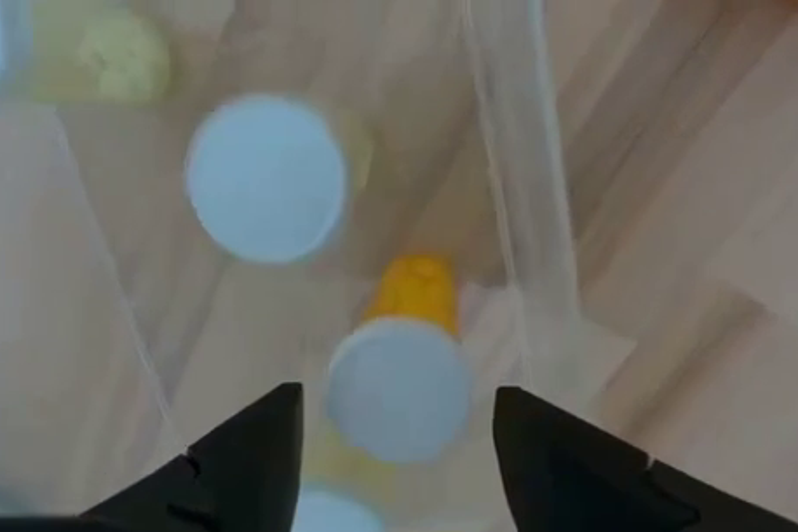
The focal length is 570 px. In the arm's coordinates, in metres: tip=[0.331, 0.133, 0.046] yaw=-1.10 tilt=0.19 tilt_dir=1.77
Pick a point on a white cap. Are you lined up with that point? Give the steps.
White cap: pixel (267, 163)
Spot straight below the gripper: (410, 418)
Offset right in the picture ≈ -0.022 m
Offset up in the picture ≈ 0.048 m
Picture right, in the arm's axes = (cos(yaw), sin(yaw)) = (cos(-1.10), sin(-1.10)) = (0.454, -0.891)
Picture up, in the arm's axes = (-sin(yaw), cos(yaw)) = (0.891, 0.454)
Move = offset right · picture right + offset up · picture up = -0.022 · (0.454, -0.891) + 0.048 · (0.891, 0.454) = (0.033, 0.041) m
Goal = tip + move = (0.331, 0.133) + (0.033, 0.041) = (0.364, 0.174) m
Length of the move = √(0.033² + 0.041²) = 0.053 m
Lined up (within 0.02 m)? 0.053 ≥ 0.02, so no
